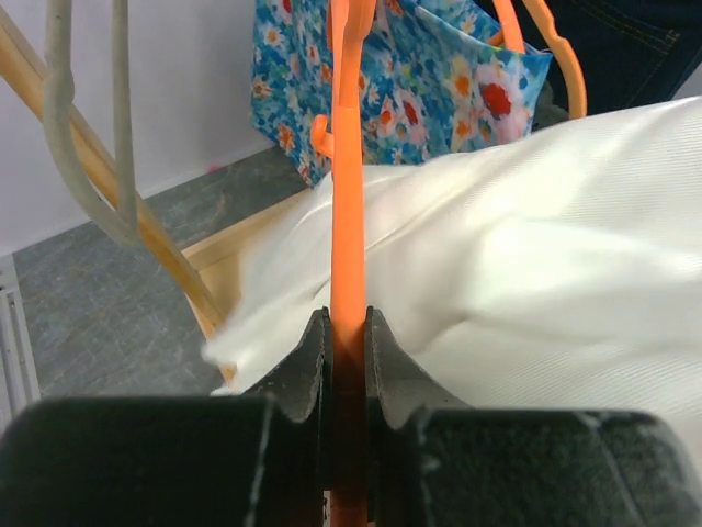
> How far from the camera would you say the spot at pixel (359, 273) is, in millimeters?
about 133 millimeters
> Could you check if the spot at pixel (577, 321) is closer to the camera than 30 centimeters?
yes
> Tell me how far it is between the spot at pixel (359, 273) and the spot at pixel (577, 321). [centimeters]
about 8.4 centimeters
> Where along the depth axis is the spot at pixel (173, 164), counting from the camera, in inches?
about 28.8 inches
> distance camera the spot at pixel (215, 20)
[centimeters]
about 58.4 centimeters
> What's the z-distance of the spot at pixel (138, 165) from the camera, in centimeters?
about 69.6 centimeters
